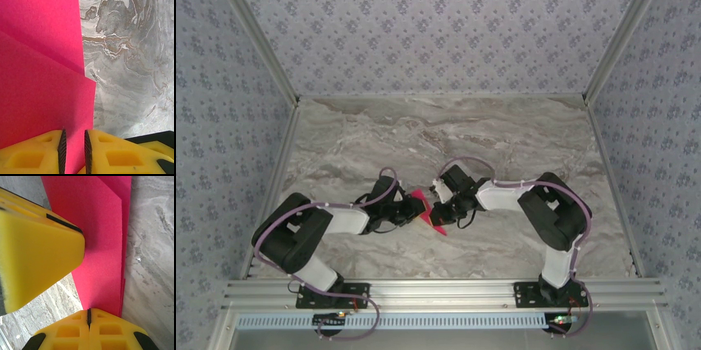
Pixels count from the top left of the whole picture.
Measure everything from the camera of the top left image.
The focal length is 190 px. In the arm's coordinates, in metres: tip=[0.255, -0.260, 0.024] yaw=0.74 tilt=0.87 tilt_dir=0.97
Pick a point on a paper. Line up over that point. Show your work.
Paper: pixel (2, 62)
Where the gripper would land: (67, 135)
Error right in the image ≈ -0.030 m
Error up in the image ≈ 0.043 m
Image right, in the arm's axes = (cos(yaw), sin(yaw)) = (cos(0.74), sin(0.74)) = (0.738, 0.674)
Image up, in the arm's axes = (-sin(yaw), cos(yaw)) = (-0.674, 0.738)
Move = error right × image right + error up × image up = -0.030 × (0.738, 0.674) + 0.043 × (-0.674, 0.738) = (-0.051, 0.012) m
New position = tip + move = (0.255, -0.260) + (-0.051, 0.012) = (0.204, -0.248) m
Distance to move = √((-0.051)² + 0.012²) = 0.052 m
Lined up before moving (within 0.02 m)? 0.052 ≥ 0.02, so no
